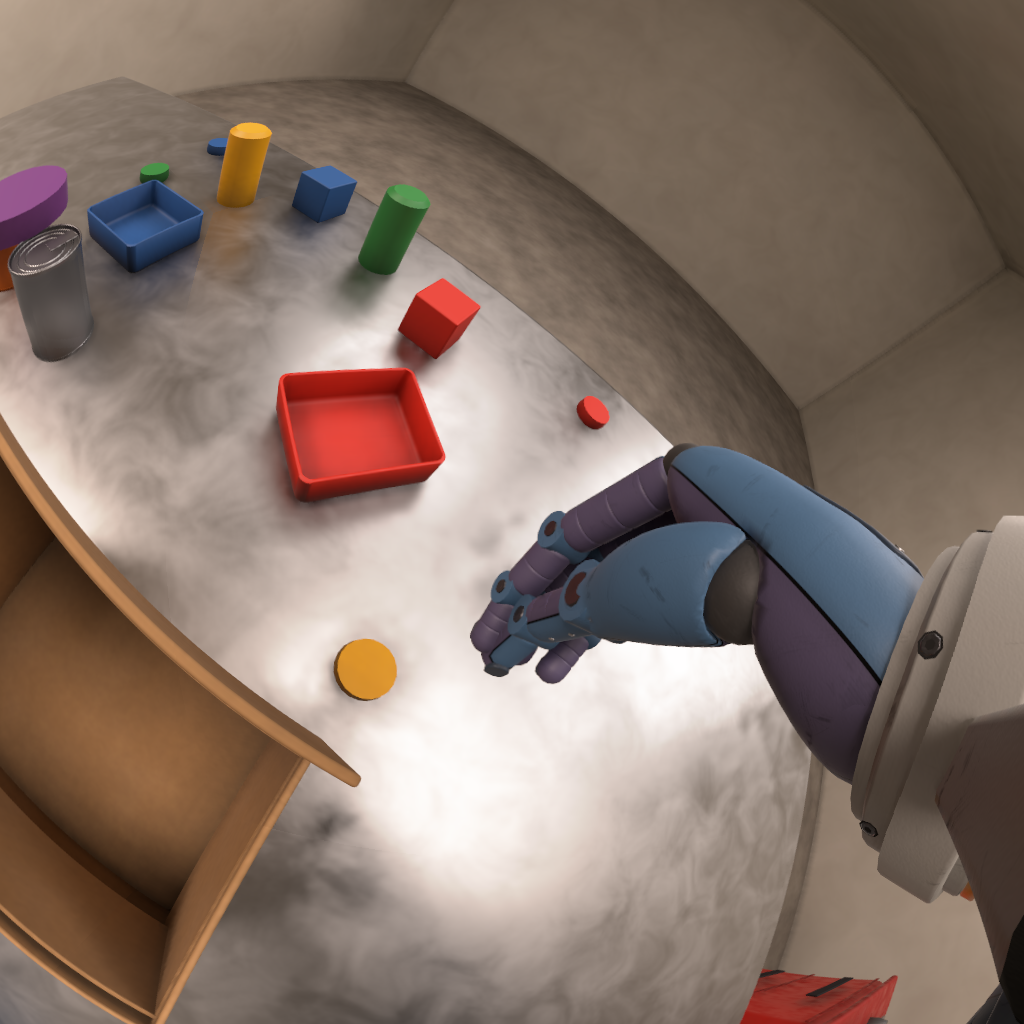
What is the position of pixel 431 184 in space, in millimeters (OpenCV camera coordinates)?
(-504, -2051, 2211)

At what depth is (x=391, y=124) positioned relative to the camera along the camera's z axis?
2437 millimetres

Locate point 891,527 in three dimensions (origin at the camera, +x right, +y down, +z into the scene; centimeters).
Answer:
(292.2, 11.9, 252.4)

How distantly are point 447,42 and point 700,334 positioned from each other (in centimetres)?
426.0

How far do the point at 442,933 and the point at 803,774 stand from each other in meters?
0.547

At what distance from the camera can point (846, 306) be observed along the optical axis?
3388 mm

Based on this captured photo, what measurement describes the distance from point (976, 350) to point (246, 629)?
200.52 inches

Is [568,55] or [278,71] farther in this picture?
[568,55]

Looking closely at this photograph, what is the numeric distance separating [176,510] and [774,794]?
685mm

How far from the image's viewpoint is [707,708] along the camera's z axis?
0.408 metres

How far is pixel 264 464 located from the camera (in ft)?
0.906

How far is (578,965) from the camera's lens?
0.718ft

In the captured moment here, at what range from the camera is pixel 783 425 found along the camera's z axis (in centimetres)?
374.8

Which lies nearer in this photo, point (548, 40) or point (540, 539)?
point (540, 539)

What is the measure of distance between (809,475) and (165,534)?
4.637 meters

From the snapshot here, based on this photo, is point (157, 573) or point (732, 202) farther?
point (732, 202)

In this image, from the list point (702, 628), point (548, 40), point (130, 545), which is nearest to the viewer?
point (702, 628)

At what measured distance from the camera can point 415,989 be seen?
16.4cm

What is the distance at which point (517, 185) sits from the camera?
2897mm

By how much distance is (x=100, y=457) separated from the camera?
0.677 ft

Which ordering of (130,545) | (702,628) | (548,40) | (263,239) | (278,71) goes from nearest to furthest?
(702,628)
(130,545)
(263,239)
(278,71)
(548,40)

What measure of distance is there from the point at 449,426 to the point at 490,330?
16.1 cm

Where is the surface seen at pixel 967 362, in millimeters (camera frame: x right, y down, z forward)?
(4142, -1360, 2308)
